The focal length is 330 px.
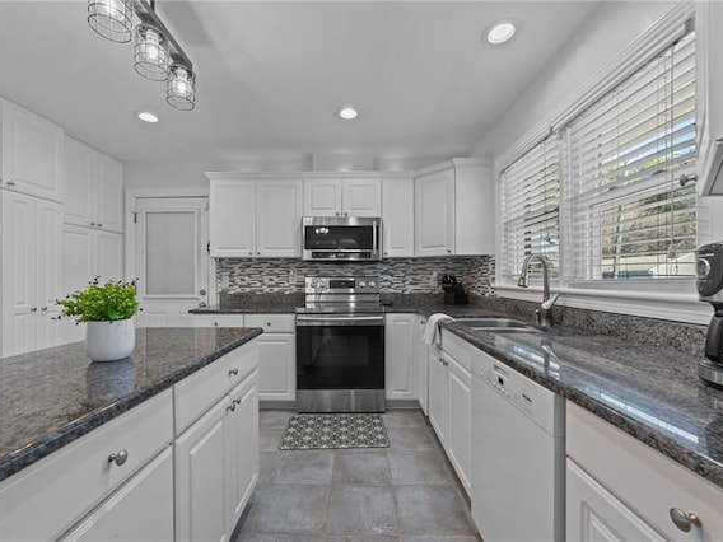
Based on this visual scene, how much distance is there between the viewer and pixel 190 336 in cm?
150

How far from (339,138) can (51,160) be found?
242cm

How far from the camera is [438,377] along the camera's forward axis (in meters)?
2.27

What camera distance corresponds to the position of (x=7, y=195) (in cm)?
235

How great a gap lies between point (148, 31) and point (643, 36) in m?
2.06

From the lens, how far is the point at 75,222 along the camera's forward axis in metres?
3.05

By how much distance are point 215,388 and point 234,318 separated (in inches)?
70.5

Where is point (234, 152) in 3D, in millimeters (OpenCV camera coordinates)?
(-1321, -1235, 3421)

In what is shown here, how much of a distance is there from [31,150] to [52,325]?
1.40 meters

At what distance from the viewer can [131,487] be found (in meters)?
0.78

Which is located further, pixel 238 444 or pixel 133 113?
pixel 133 113

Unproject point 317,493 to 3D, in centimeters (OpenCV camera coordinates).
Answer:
(-25, 123, 183)

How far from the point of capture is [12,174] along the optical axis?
93.8 inches

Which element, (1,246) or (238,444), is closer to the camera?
(238,444)

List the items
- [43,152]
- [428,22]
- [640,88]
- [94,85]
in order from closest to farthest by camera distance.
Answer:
[640,88] → [428,22] → [94,85] → [43,152]

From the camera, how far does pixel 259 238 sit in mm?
3300

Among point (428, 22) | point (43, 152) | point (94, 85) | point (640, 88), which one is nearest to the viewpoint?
point (640, 88)

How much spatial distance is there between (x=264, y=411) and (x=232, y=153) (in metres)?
2.58

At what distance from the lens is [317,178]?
3296 millimetres

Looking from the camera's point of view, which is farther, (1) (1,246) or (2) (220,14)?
(1) (1,246)

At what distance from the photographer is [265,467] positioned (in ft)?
6.78

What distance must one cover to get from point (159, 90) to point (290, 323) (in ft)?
6.59

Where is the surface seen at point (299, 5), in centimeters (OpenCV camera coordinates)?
(-30, -127, 158)
